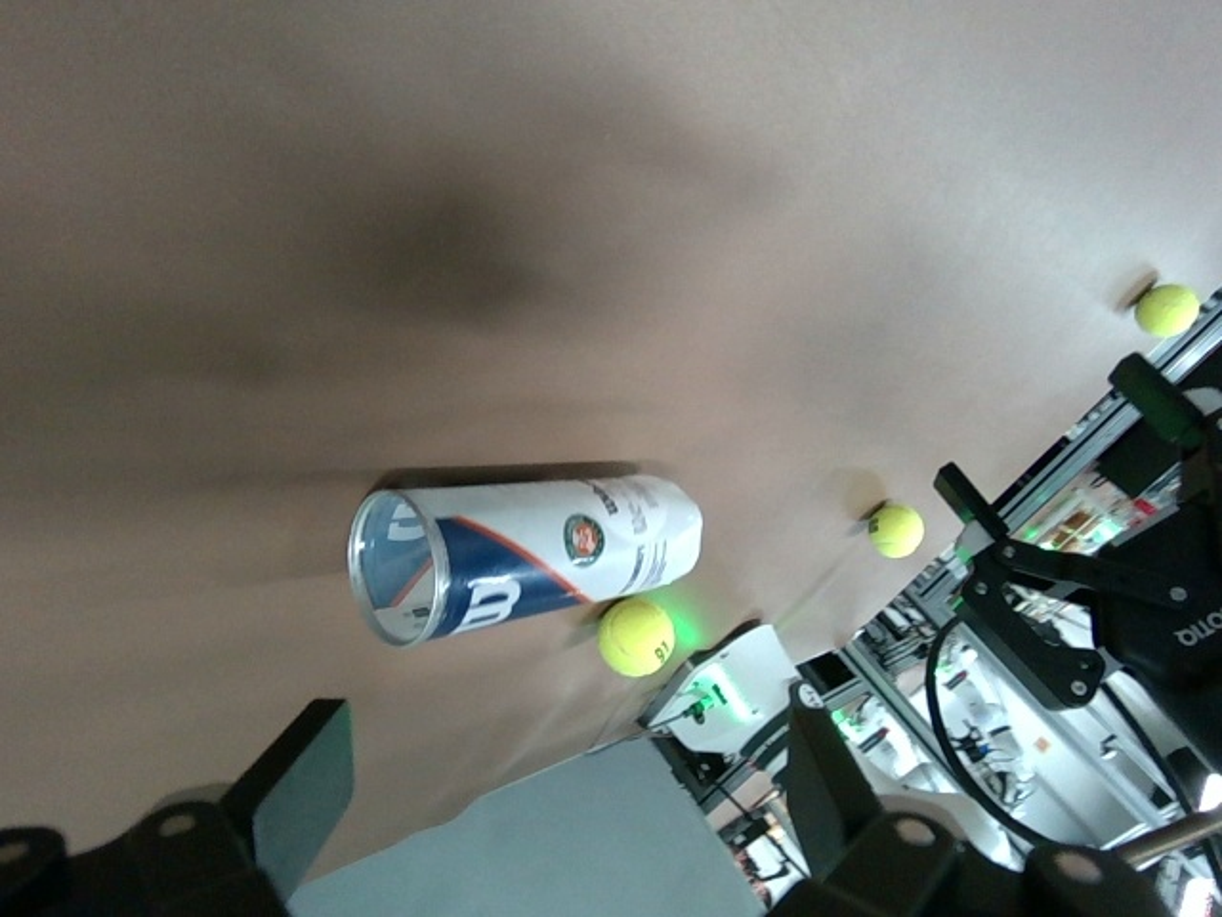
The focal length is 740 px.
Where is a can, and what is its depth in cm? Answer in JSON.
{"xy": [443, 558], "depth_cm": 32.0}
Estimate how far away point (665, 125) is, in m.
0.301
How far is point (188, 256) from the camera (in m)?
0.227
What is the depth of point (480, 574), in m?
0.333
